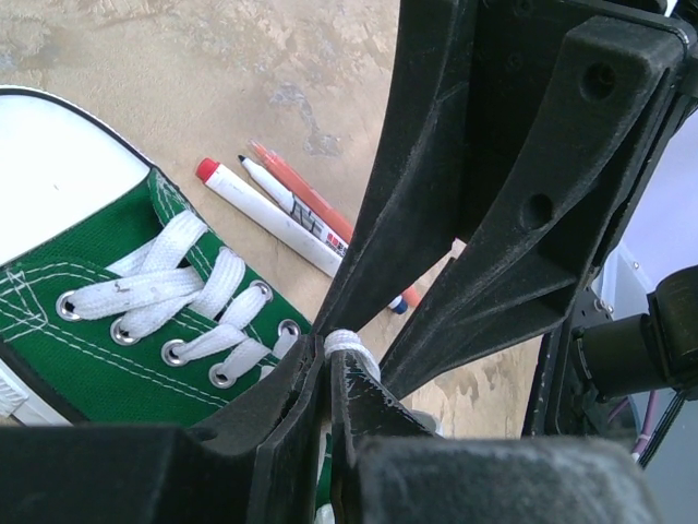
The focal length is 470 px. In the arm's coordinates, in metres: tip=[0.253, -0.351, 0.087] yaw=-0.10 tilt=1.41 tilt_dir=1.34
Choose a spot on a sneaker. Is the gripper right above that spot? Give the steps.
Sneaker: pixel (101, 319)
Where the gripper would land: (222, 395)
Offset right in the picture: about -0.059 m
Offset up in the picture: about 0.006 m
Picture right, in the arm's axes = (cos(yaw), sin(yaw)) = (cos(-0.10), sin(-0.10)) = (0.995, -0.100)
Picture up, in the arm's axes = (-sin(yaw), cos(yaw)) = (0.100, 0.995)
Move = offset right * picture right + offset up * picture up = -0.059 * (0.995, -0.100) + 0.006 * (0.100, 0.995) = (-0.058, 0.012) m
New position = tip + move = (0.253, -0.351) + (-0.058, 0.012) = (0.195, -0.339) m
Distance to move = sqrt((-0.058)^2 + 0.012^2) = 0.059 m
Lined up (within 0.02 m)? 0.059 >= 0.02, so no
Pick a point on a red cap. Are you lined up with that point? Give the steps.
Red cap: pixel (207, 166)
Where the gripper would land: (222, 395)
Offset right in the picture: about -0.029 m
Offset up in the picture: about 0.105 m
Picture right, in the arm's axes = (cos(yaw), sin(yaw)) = (cos(-0.10), sin(-0.10)) = (0.995, -0.100)
Picture up, in the arm's axes = (-sin(yaw), cos(yaw)) = (0.100, 0.995)
Move = offset right * picture right + offset up * picture up = -0.029 * (0.995, -0.100) + 0.105 * (0.100, 0.995) = (-0.018, 0.107) m
New position = tip + move = (0.253, -0.351) + (-0.018, 0.107) = (0.235, -0.244) m
Distance to move = sqrt((-0.018)^2 + 0.107^2) = 0.109 m
Lined up (within 0.02 m)? 0.109 >= 0.02, so no
